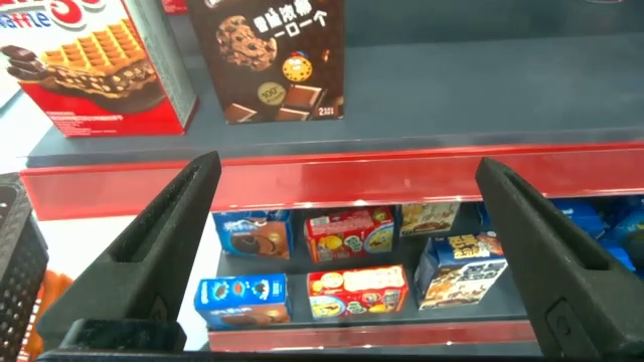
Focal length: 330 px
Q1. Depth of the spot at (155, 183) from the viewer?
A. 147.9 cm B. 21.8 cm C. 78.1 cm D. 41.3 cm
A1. B

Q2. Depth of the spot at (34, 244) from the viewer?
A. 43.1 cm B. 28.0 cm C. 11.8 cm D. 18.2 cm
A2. B

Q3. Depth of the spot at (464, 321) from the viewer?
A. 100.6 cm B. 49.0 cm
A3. B

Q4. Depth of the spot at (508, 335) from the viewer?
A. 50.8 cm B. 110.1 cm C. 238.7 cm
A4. A

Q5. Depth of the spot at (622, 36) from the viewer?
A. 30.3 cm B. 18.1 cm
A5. A

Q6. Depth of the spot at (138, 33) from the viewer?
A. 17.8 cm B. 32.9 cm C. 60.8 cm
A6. A

